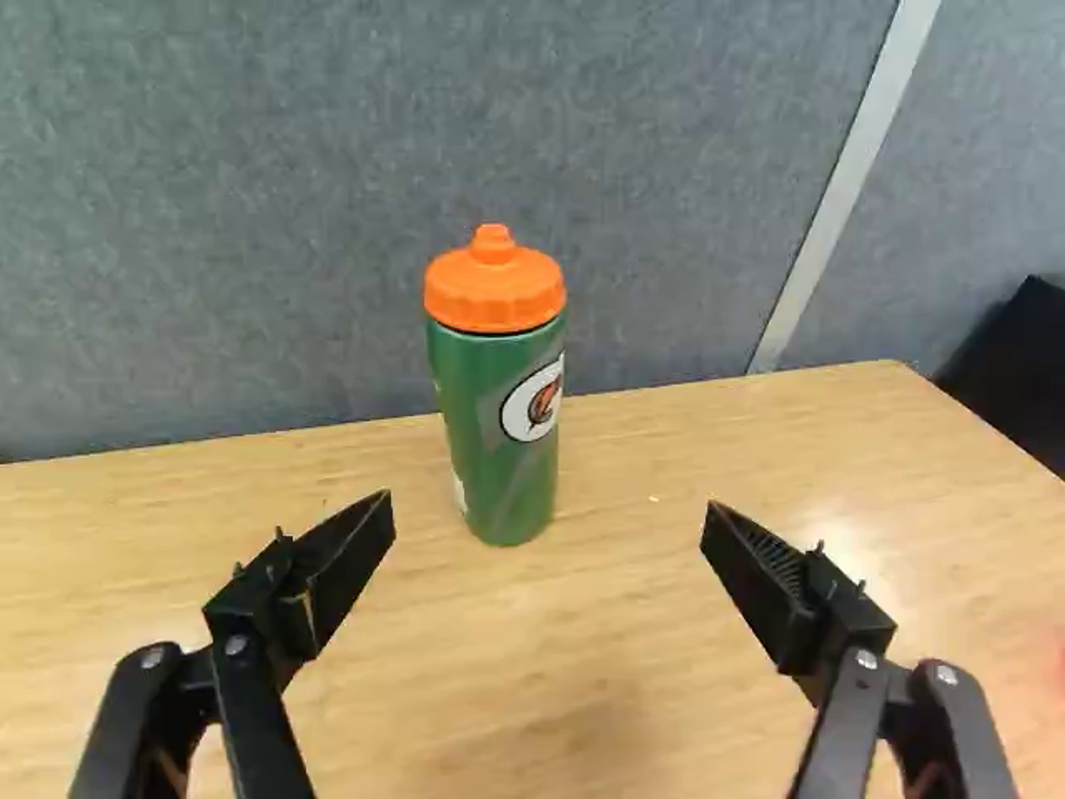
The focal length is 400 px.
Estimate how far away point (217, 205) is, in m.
0.278
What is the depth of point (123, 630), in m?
0.247
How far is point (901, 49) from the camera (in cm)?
29.9
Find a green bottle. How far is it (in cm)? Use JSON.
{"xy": [493, 292], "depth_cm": 17.4}
